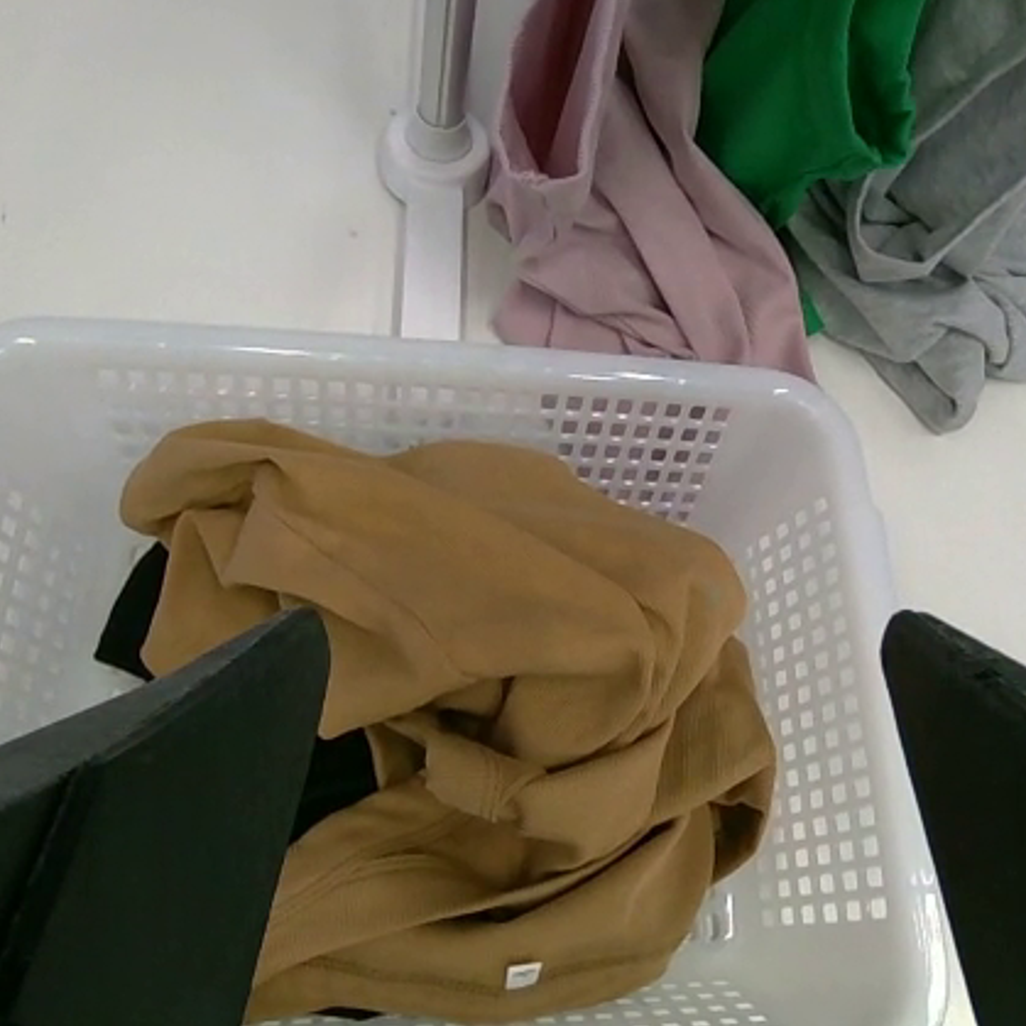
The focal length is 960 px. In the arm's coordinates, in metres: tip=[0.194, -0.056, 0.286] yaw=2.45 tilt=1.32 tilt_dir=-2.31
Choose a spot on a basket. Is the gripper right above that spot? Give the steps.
Basket: at (454, 351)
Spot straight below the gripper: (512, 796)
Error right in the picture ≈ -0.031 m
Error up in the picture ≈ 0.168 m
Picture right, in the arm's axes = (cos(yaw), sin(yaw)) = (cos(2.45), sin(2.45)) = (-0.770, 0.638)
Picture up, in the arm's axes = (-sin(yaw), cos(yaw)) = (-0.638, -0.770)
Move = error right * picture right + error up * picture up = -0.031 * (-0.770, 0.638) + 0.168 * (-0.638, -0.770) = (-0.083, -0.149) m
New position = tip + move = (0.194, -0.056) + (-0.083, -0.149) = (0.111, -0.205) m
Length of the move = sqrt((-0.083)^2 + (-0.149)^2) = 0.171 m
Lined up (within 0.02 m)? 0.171 >= 0.02, so no
